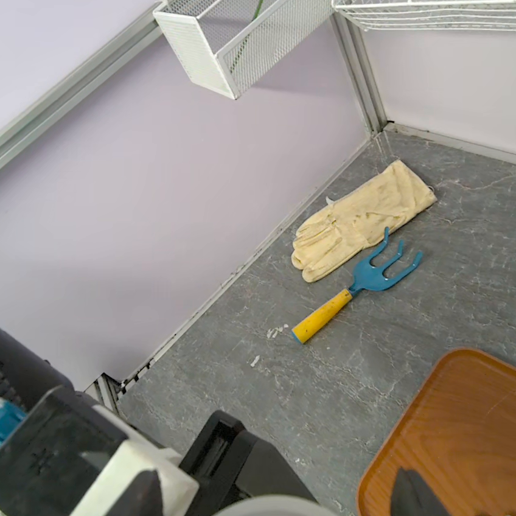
- The cream fabric glove — how long is it?
- 24.4 cm
- Is it the cream fabric glove or the wooden tray that's closer to the camera?
- the wooden tray
